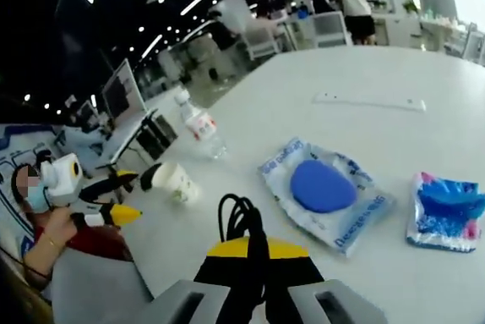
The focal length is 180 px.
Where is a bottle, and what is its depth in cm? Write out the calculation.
Position in the image: (198, 122)
Opposite edges: (190, 130), (210, 117)
Size in pixels = sqrt((210 - 190)**2 + (130 - 117)**2) = 24 px
True size ~ 5.1 cm
Depth = focal length * true size / size in pixels = 180 * 5.1 / 24 = 38.2 cm
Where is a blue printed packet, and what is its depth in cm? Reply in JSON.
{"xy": [337, 227], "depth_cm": 19.4}
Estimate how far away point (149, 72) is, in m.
3.798
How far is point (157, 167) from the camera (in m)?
0.490
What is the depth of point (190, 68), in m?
4.270
